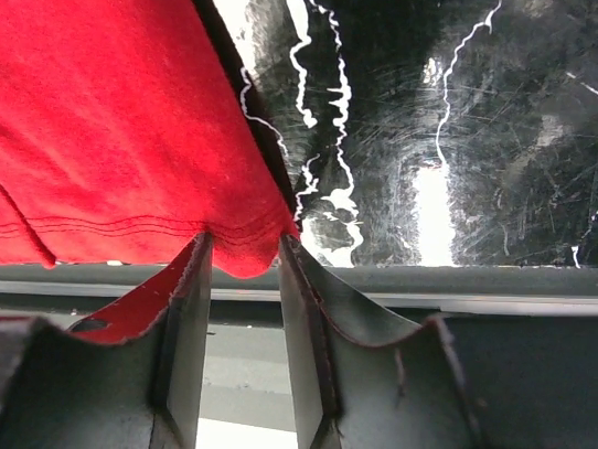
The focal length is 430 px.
side-to-side offset of the red cloth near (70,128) from fingertips
1) right by 56 millimetres 2) left by 56 millimetres

2) left by 56 millimetres

How far past the fingertips, in the pointing direction, is the red cloth?
1) 24 millimetres 2) 12 millimetres 3) 6 millimetres

1) 24 millimetres

